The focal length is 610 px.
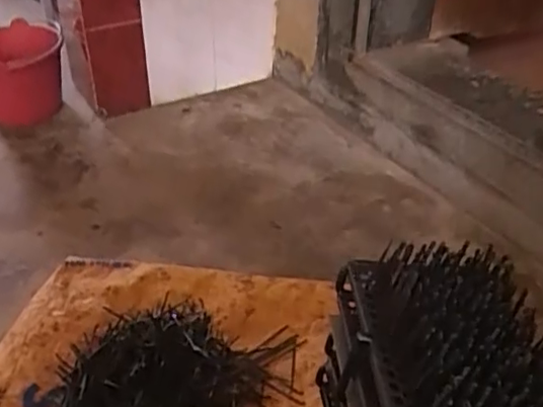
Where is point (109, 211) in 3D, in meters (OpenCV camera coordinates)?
(-0.402, 0.019, 1.518)

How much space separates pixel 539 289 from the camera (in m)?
1.14

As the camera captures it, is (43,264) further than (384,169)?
No

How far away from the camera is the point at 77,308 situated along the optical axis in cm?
104.4

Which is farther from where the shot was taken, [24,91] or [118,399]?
[24,91]

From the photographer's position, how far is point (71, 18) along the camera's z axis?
1.79 m

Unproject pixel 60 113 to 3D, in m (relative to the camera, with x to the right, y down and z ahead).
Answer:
(-0.616, -0.262, 1.774)

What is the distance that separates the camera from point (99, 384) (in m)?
0.84

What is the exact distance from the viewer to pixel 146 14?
159.7cm

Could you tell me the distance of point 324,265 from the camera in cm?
123.3

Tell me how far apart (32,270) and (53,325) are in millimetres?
242

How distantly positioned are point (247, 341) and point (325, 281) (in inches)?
6.68

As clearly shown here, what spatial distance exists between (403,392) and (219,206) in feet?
3.00

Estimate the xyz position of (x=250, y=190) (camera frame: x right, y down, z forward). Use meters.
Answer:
(-0.050, -0.031, 1.480)

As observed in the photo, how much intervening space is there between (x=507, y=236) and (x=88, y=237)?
857 mm

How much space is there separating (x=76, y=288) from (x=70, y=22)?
983mm

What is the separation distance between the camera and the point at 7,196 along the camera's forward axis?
1.40m

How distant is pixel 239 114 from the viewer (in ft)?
5.46

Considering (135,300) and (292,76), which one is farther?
(292,76)

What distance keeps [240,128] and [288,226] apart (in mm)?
509

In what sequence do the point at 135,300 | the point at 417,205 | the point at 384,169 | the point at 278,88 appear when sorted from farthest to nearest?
the point at 278,88 > the point at 384,169 > the point at 417,205 > the point at 135,300

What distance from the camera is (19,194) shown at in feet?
4.60

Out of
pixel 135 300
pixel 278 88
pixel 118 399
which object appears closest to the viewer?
pixel 118 399
